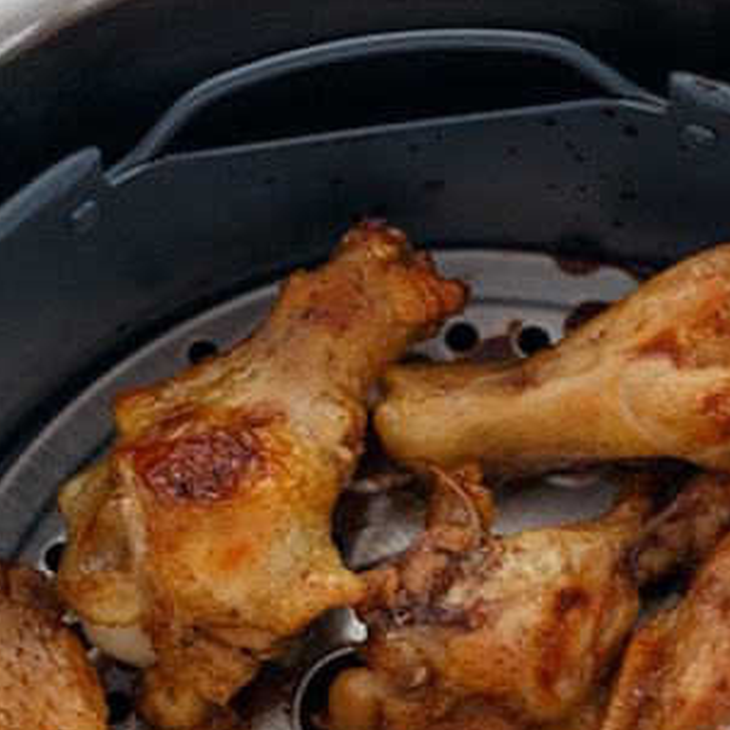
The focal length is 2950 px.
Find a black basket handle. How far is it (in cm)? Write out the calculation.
Location: (392, 56)
Edge pixels: (122, 158), (644, 90)
Apparent size = √((644 - 122)² + (158 - 90)²) = 526 px
Actual size ≈ 7.5 cm
Distance = focal length · actual size / apparent size = 2950 · 7.5 / 526 = 42.1 cm
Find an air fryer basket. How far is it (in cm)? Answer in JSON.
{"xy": [525, 271], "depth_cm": 46.7}
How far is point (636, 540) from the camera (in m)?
0.436
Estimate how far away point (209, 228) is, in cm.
44.9
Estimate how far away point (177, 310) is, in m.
0.463
